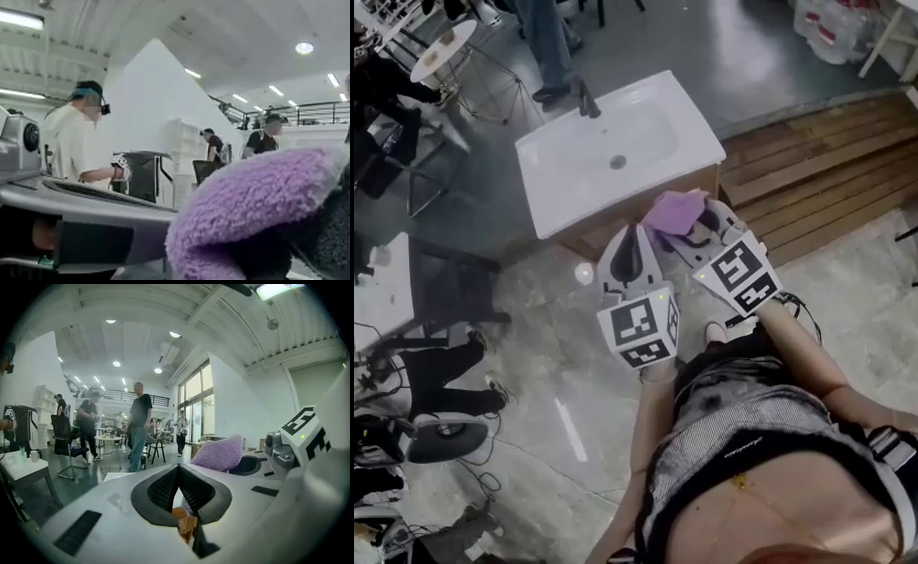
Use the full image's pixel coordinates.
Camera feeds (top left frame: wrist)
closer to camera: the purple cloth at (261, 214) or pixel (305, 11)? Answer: The purple cloth at (261, 214) is nearer.
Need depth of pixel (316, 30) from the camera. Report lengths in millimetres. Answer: It's 3759 millimetres away.
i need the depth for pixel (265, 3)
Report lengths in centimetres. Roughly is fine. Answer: 368 centimetres or so.
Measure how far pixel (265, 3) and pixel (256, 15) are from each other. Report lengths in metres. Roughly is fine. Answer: Roughly 0.35 metres in a straight line.
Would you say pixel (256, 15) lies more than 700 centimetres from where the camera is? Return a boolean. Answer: False
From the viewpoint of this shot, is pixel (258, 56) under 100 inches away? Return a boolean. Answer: False
